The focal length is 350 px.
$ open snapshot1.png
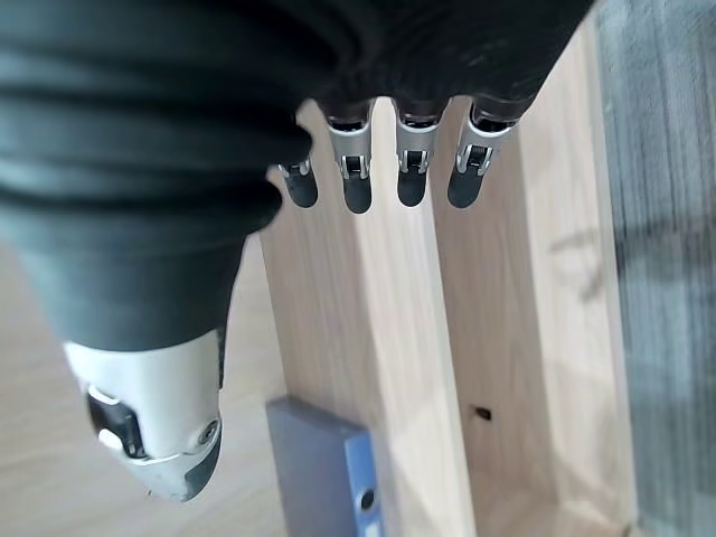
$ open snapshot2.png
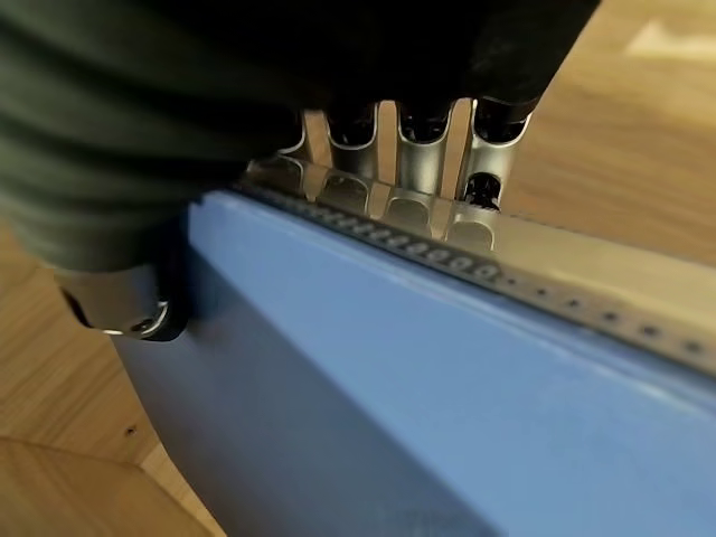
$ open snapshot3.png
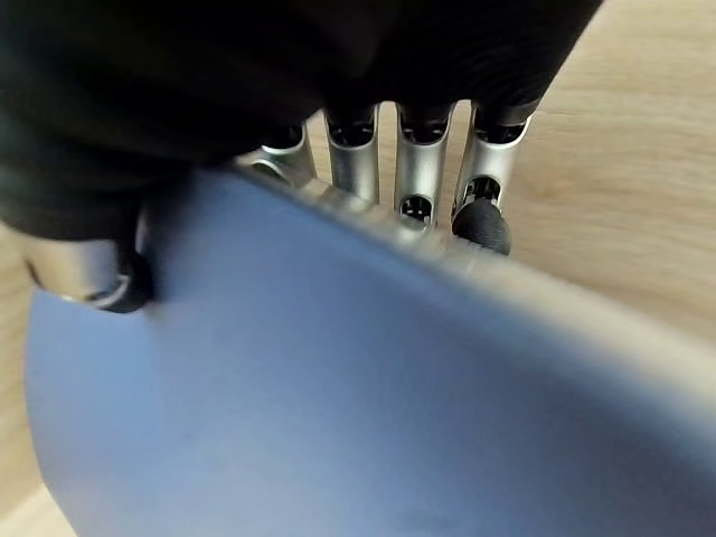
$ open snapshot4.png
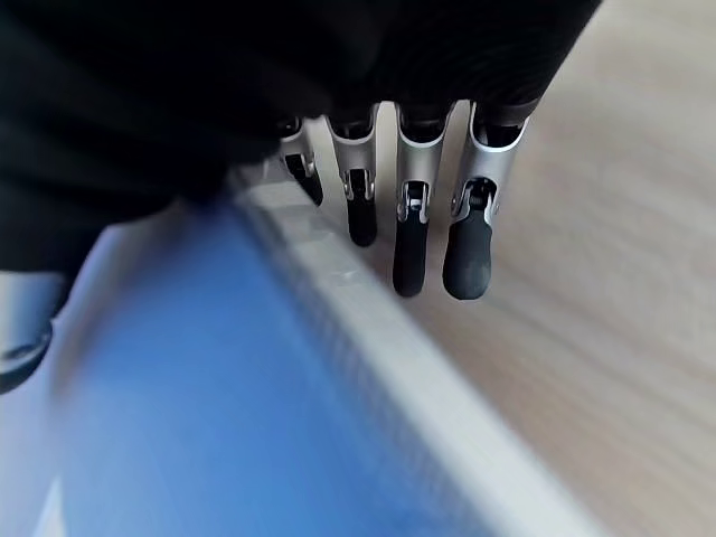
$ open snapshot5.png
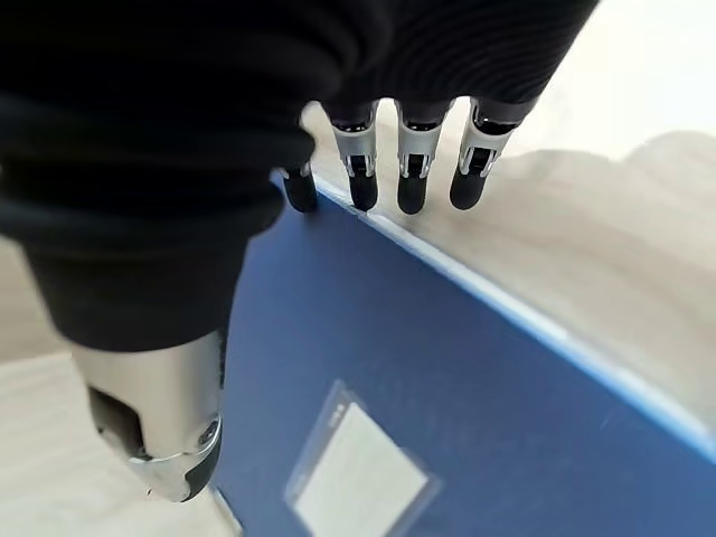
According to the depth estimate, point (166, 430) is 0.07 m from the camera.
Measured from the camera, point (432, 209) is 0.20 m away.
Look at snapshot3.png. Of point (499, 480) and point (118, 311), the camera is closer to point (499, 480).
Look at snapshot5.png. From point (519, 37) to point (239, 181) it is 0.07 m.
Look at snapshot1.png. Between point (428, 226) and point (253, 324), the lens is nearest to point (428, 226).
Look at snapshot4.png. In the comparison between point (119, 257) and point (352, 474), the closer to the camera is point (352, 474).
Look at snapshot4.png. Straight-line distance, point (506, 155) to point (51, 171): 0.12 m.
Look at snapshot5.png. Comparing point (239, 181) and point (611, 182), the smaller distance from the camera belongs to point (239, 181).
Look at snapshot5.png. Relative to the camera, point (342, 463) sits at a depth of 0.19 m.
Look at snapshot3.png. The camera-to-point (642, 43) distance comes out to 0.13 m.
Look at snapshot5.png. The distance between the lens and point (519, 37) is 0.07 m.
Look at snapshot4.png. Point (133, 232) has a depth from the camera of 0.15 m.
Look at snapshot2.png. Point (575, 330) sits 0.05 m from the camera.
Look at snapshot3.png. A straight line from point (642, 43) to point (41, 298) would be 0.25 m long.
